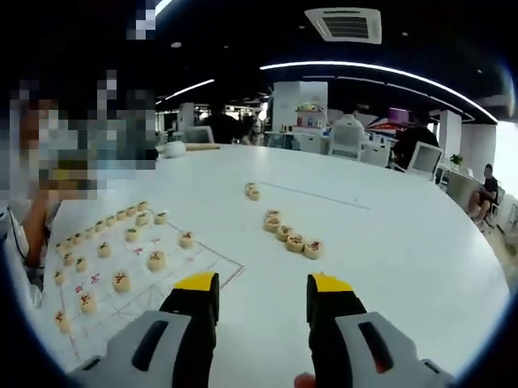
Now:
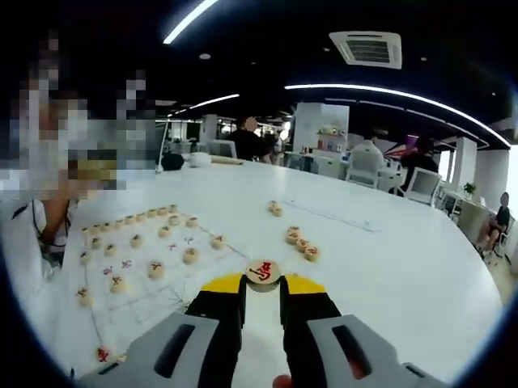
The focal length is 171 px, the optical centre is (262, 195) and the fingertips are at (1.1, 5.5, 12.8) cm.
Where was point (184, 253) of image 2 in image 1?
[150, 258]
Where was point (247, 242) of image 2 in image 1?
[220, 234]
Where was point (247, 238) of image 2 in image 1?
[220, 231]
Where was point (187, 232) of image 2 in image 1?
[155, 231]
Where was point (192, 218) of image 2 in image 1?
[160, 214]
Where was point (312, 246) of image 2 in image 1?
[296, 234]
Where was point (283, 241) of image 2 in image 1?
[262, 228]
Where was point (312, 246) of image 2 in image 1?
[296, 233]
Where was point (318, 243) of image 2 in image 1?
[302, 230]
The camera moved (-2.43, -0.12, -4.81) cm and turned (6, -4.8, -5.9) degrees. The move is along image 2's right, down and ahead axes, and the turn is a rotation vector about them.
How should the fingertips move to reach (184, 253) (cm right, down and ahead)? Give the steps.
Match in image 1: (150, 258)
Lens distortion: too large to triangulate
Depth by eye ≈ 22.5 cm
Right of the camera ≈ -11.5 cm
Down from the camera ≈ 8.6 cm
Offset = (right, down, depth) − fingertips = (-11.5, 8.6, 22.5) − (1.1, 5.5, 12.8) = (-12.6, 3.1, 9.7) cm
Would closing now pinch that exact spot? no
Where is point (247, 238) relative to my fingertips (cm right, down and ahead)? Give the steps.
Match in image 1: (220, 231)
Lens distortion: too large to triangulate
Depth by eye ≈ 30.7 cm
Right of the camera ≈ -2.8 cm
Down from the camera ≈ 8.0 cm
Offset = (right, down, depth) − fingertips = (-2.8, 8.0, 30.7) − (1.1, 5.5, 12.8) = (-3.9, 2.5, 17.9) cm
Would closing now pinch that exact spot? no
